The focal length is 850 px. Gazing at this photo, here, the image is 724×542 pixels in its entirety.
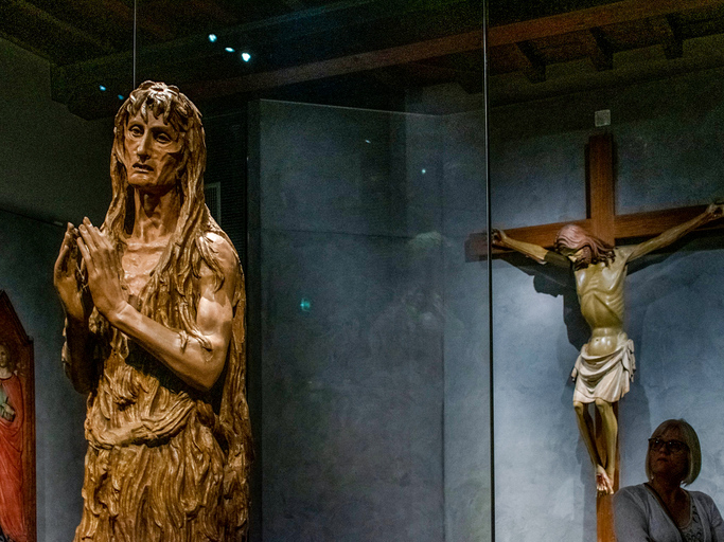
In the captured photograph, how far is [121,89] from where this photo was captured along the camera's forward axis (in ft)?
9.99

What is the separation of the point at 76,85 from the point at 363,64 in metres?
1.00

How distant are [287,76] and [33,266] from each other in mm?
1091

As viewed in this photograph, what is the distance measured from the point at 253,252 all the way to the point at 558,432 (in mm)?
1375

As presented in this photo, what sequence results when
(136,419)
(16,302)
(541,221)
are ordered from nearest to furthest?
1. (136,419)
2. (16,302)
3. (541,221)

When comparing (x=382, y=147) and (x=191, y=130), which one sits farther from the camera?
(x=382, y=147)

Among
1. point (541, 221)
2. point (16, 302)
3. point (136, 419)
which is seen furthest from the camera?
point (541, 221)

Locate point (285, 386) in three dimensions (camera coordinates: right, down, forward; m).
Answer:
(-0.27, 0.41, 2.99)

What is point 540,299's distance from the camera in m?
3.41

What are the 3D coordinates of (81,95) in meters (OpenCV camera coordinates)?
(-0.98, -0.61, 2.98)

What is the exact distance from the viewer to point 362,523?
2961mm

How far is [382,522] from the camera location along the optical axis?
2.95m

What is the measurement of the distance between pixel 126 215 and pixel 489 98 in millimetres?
1562

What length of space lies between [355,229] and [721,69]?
1448 millimetres

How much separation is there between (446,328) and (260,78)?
1108mm

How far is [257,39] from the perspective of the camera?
120 inches

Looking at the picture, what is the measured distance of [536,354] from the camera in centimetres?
338

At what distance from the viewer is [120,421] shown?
211 centimetres

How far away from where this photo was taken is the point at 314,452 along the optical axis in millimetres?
2985

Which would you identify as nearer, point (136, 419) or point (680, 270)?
point (136, 419)

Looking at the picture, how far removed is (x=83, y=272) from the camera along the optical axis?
208cm

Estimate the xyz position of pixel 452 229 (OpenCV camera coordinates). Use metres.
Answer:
(0.32, -0.15, 3.06)
